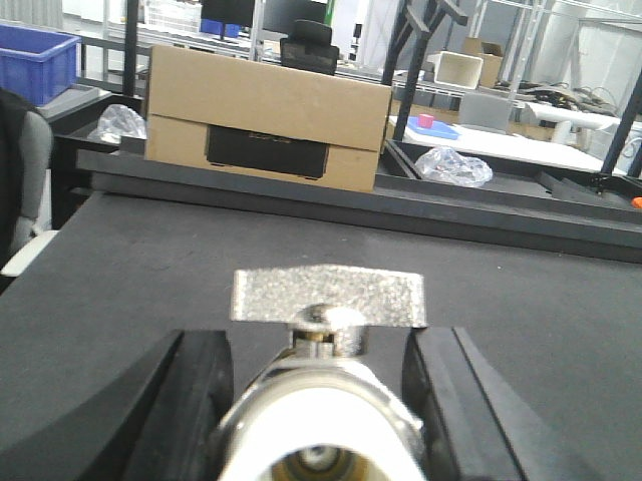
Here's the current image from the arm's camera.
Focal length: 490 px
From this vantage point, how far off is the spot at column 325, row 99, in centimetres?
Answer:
94.2
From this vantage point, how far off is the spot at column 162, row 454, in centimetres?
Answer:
7.6
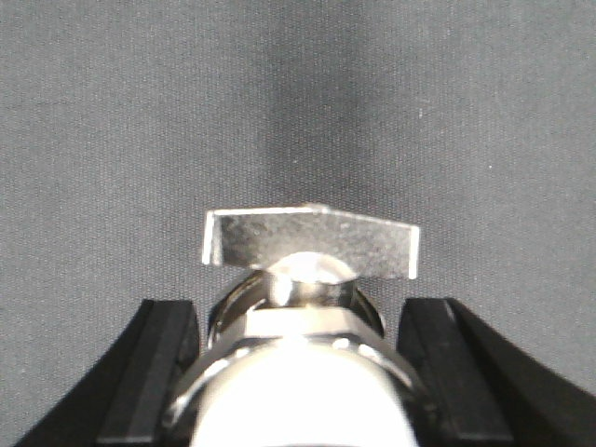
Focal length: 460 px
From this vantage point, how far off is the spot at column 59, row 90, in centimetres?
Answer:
28.2
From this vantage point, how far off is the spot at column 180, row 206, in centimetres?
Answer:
27.5
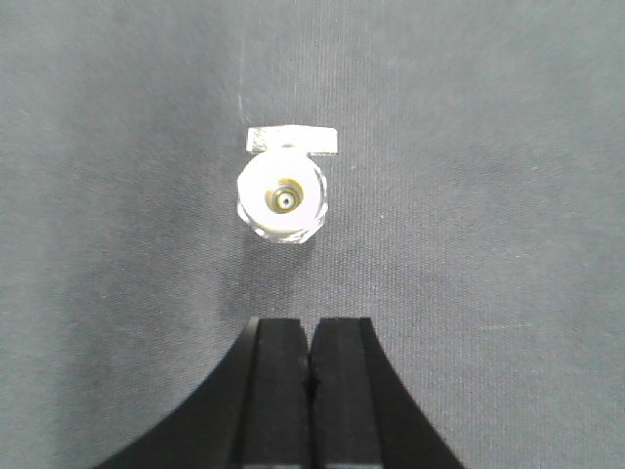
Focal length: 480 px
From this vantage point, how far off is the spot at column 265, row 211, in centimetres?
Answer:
21.7
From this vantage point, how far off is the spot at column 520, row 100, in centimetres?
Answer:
30.0
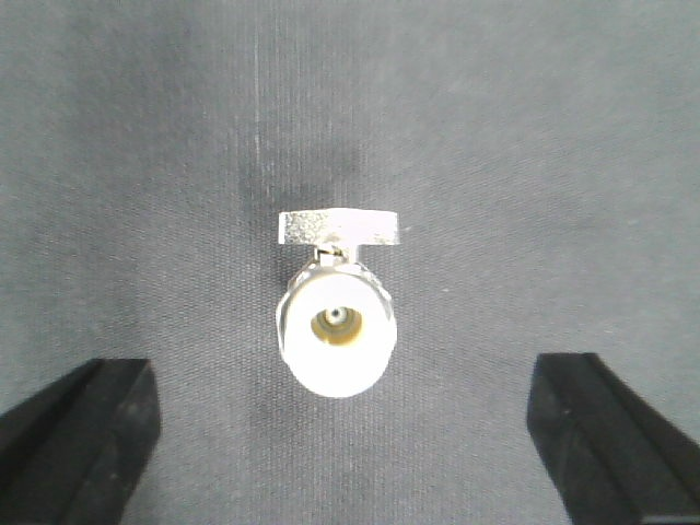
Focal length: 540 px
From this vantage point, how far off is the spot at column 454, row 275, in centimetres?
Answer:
26.2
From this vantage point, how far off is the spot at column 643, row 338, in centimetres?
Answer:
26.8
